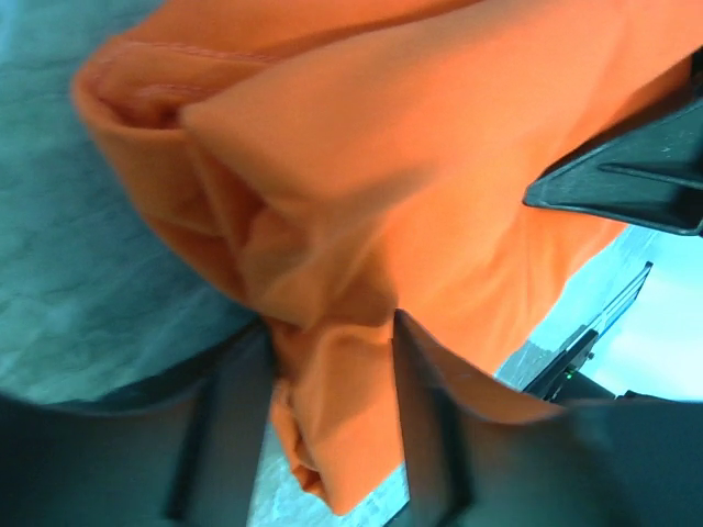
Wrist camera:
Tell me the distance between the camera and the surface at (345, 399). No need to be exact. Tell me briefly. The surface at (345, 399) is at a depth of 150 mm.
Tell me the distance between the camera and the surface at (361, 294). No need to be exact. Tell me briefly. The surface at (361, 294) is at a depth of 141 mm.
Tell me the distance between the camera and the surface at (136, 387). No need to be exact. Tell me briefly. The surface at (136, 387) is at a depth of 80 mm.
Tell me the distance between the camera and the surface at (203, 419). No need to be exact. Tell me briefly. The surface at (203, 419) is at a depth of 78 mm.
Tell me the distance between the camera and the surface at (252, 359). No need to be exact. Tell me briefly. The surface at (252, 359) is at a depth of 113 mm.
